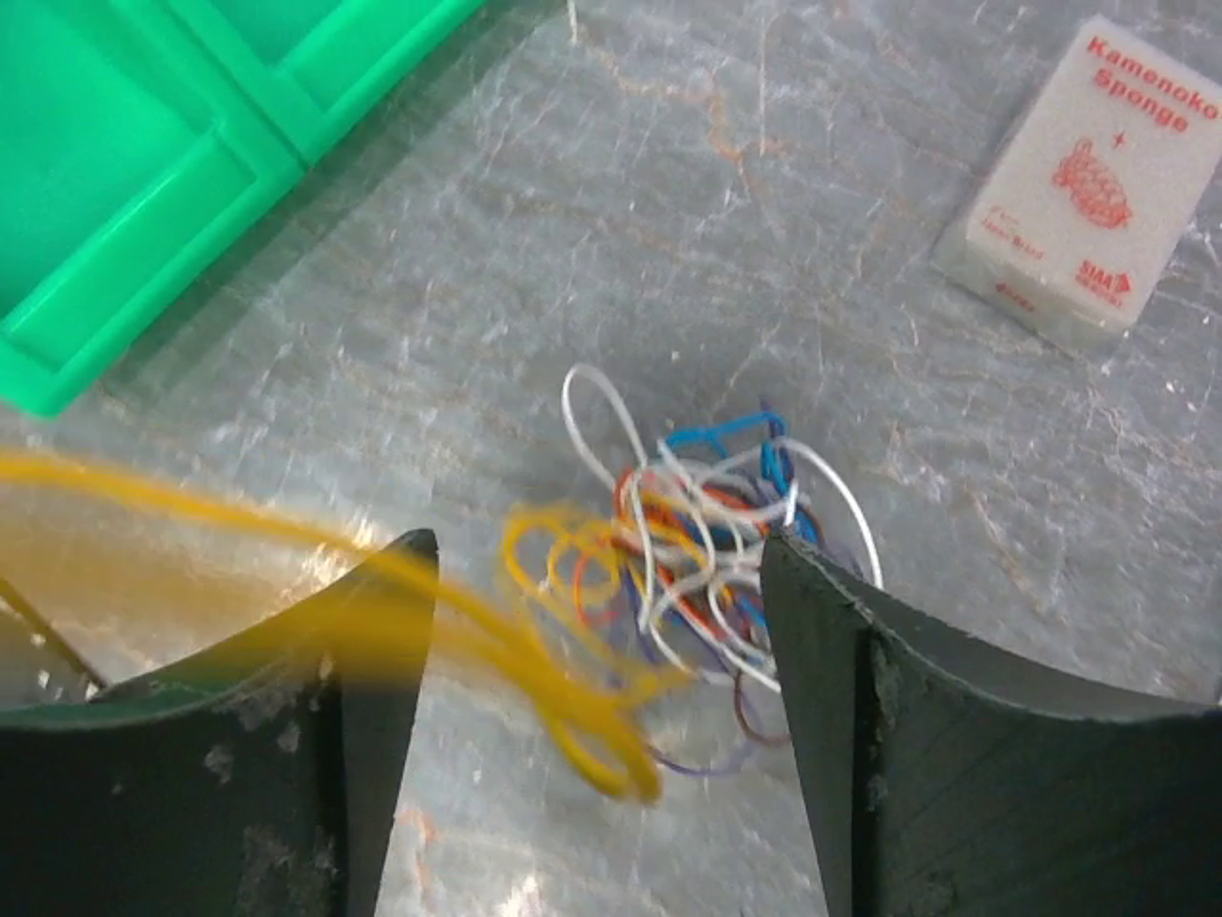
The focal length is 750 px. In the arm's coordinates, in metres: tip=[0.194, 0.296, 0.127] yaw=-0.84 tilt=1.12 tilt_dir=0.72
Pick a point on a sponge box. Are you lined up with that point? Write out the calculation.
Sponge box: pixel (1066, 237)
Going straight down, the gripper lands at: (589, 589)
Gap right in the image ≈ 0.168 m
Gap up in the image ≈ 0.119 m
Image right, in the arm's axes = (cos(yaw), sin(yaw)) = (cos(-0.84), sin(-0.84)) = (0.667, -0.745)
Image up, in the arm's axes = (-sin(yaw), cos(yaw)) = (0.745, 0.667)
Move = gap right · image right + gap up · image up = 0.168 · (0.667, -0.745) + 0.119 · (0.745, 0.667) = (0.201, -0.046) m
Goal = tip + move = (0.194, 0.296) + (0.201, -0.046) = (0.395, 0.250) m
Length of the move = √(0.201² + (-0.046)²) = 0.206 m
Lined up (within 0.02 m)? 0.206 ≥ 0.02, so no
